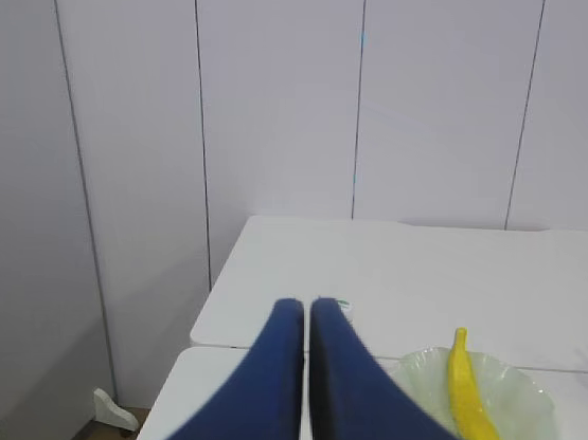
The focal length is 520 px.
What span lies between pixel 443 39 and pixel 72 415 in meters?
1.412

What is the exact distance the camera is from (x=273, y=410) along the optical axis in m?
0.075

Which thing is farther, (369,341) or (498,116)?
(498,116)

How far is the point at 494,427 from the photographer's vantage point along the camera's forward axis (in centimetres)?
65.4

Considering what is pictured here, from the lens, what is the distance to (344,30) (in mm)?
1185

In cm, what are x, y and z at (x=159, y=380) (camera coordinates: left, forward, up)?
(42.5, 168.2, -50.7)

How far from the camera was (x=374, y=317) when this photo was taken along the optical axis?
96.2cm

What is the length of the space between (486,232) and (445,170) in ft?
0.632

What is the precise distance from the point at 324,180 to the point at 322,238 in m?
0.164

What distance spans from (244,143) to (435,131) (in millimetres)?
480

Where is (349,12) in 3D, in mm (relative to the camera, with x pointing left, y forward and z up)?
(-125, 1168, 472)

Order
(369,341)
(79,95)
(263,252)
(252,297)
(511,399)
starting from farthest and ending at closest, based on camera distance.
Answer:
(79,95) > (263,252) > (252,297) > (369,341) > (511,399)

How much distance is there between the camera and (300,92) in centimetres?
126.0

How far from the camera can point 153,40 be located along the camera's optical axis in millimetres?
1250

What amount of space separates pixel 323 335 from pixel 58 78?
1369 millimetres

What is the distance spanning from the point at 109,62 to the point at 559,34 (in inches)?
41.51

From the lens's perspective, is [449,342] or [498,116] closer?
[449,342]

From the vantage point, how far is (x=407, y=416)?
7.4cm

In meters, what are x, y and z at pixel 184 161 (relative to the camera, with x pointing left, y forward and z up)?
(0.289, 1.375, 0.156)

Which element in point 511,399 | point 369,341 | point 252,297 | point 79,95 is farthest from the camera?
point 79,95

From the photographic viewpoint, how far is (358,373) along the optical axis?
8.6cm

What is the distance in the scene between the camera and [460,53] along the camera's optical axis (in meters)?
1.182

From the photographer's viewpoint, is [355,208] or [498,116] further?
[355,208]
